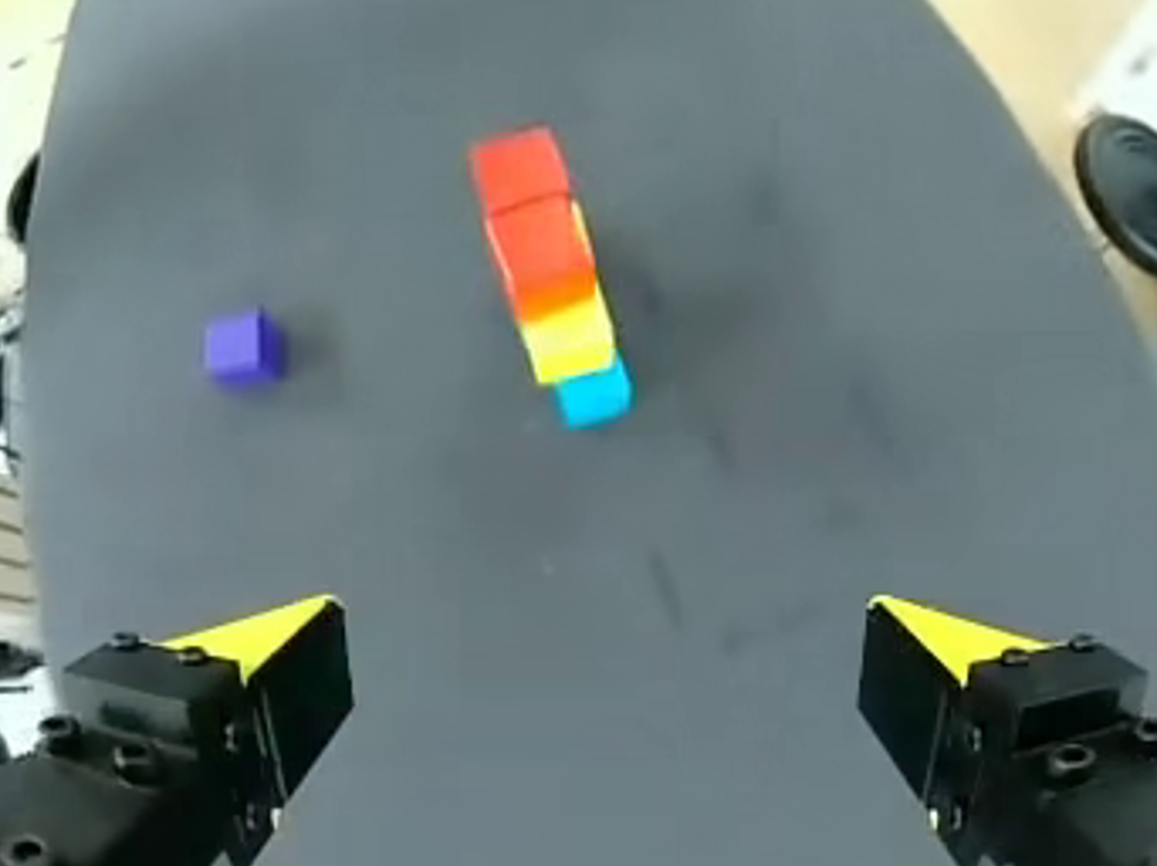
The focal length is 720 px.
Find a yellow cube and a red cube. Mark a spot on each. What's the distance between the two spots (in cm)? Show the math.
Yellow cube: pixel (576, 339), depth ≈ 25.8 cm
Red cube: pixel (515, 164), depth ≈ 24.9 cm
Gap across the image ≈ 6.7 cm
Depth gap = 25.8 − 24.9 = 0.9 cm
Total distance = √(gap across the image² + depth gap²) = √(6.7² + 0.9²) = 6.8 cm
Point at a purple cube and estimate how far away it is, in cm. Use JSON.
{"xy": [245, 346], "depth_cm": 30.9}
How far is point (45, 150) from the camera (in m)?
0.382
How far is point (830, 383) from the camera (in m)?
0.354
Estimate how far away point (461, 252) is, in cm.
36.7
